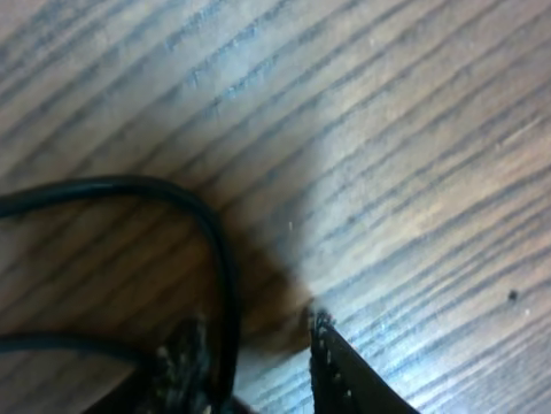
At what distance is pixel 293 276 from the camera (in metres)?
0.098

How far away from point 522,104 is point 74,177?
4.61 inches

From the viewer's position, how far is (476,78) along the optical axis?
0.325ft

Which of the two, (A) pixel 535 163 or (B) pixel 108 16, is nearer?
(B) pixel 108 16

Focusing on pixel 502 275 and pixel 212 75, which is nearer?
pixel 212 75

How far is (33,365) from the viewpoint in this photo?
0.090 m

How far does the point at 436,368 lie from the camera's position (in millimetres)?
109

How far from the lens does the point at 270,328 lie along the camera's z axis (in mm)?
99

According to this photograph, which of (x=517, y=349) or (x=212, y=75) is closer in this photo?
(x=212, y=75)

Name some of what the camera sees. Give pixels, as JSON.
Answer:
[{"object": "cables", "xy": [122, 183]}]

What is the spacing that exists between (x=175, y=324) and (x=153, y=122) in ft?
0.167

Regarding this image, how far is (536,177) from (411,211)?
0.038 metres

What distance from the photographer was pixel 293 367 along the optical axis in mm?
102

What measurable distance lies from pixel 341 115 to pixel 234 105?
0.027m

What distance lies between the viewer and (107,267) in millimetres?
90

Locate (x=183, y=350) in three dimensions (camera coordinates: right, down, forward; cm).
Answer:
(-1.9, 2.9, 7.5)

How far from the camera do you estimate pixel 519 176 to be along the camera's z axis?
10.5 cm

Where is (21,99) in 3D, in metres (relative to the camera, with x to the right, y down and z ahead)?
(-0.058, -0.024, 0.082)
